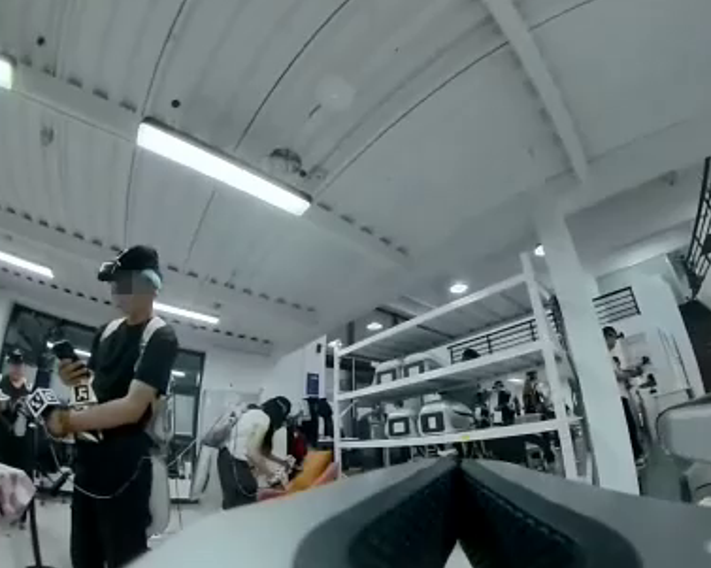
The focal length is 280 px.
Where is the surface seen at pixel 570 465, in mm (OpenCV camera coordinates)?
(961, 868, 901)

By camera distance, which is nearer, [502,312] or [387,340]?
[502,312]

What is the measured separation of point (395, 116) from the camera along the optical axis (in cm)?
182.6

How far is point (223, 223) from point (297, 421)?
407.4cm

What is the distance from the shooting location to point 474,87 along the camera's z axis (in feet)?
5.067

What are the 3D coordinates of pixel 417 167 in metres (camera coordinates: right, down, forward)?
(0.451, -0.940, 2.171)

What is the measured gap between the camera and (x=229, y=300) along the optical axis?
14.311 ft

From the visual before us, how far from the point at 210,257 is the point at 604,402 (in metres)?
4.094

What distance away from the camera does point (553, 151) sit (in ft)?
5.803

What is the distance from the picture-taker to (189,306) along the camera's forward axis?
14.975 feet

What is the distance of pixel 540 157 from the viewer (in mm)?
1849

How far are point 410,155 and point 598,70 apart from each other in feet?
4.790

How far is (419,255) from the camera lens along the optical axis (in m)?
3.168

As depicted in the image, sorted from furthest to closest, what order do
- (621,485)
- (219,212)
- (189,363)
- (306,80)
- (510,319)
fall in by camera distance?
(189,363) → (219,212) → (510,319) → (306,80) → (621,485)

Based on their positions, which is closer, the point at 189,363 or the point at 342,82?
the point at 342,82

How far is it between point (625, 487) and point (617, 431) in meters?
0.367

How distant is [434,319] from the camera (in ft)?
6.632

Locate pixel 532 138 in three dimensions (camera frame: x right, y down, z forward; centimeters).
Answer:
(122.8, -114.4, 173.1)

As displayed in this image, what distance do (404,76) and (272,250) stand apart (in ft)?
7.377

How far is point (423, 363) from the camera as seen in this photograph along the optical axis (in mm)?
2157

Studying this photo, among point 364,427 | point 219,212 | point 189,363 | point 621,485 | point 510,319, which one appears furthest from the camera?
point 189,363

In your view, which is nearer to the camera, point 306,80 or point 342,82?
point 342,82

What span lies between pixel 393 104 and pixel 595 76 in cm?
135.4
